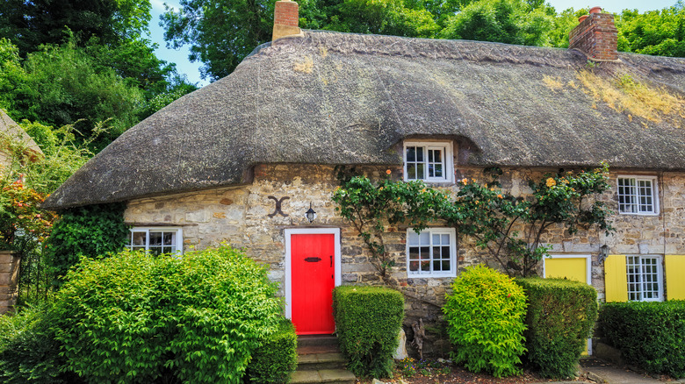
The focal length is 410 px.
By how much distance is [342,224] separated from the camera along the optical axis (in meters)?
7.80

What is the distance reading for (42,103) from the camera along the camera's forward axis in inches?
582

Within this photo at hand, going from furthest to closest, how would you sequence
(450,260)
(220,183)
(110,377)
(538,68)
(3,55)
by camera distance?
(3,55)
(538,68)
(450,260)
(220,183)
(110,377)

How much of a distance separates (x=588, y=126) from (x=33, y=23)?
21690mm

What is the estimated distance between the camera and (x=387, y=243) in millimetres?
7918

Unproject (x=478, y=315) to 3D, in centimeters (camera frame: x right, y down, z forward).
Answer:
(236, 215, 706)

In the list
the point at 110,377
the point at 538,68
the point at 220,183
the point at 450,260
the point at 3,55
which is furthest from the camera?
the point at 3,55

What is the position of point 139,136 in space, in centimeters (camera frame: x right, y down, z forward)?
(-377, -104, 754)

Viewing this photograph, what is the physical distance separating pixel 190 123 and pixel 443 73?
601cm

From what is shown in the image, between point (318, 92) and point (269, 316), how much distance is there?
4.67m

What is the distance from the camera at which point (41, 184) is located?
8531mm

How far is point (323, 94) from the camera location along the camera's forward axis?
8.42 metres

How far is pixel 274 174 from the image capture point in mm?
7684

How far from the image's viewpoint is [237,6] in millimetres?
16641

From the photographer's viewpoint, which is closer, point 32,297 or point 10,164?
point 32,297

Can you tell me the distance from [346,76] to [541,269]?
5868mm

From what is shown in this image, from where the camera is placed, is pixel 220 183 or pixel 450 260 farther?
pixel 450 260

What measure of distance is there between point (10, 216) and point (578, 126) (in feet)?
37.9

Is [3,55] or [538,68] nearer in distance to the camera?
[538,68]

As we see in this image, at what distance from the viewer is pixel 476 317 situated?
708 cm

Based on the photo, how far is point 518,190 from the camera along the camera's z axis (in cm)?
841

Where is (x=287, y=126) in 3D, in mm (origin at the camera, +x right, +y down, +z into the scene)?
(-1012, -1207, 7484)

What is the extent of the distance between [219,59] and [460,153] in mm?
13845
